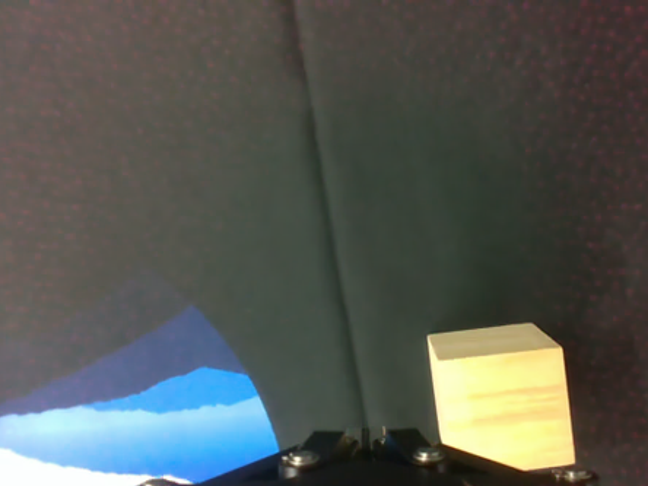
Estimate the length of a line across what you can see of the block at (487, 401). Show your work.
True size ≈ 6.3 cm
Opposite edges: (436, 407), (567, 392)
Apparent size = √((567 − 436)² + (407 − 392)²) = 132 px
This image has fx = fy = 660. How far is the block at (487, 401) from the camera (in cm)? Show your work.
Depth = focal length × true size / apparent size = 660 × 6.3 / 132 = 31.5 cm
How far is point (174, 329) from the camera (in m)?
0.37
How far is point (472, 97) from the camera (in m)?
0.36
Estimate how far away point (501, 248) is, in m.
0.37
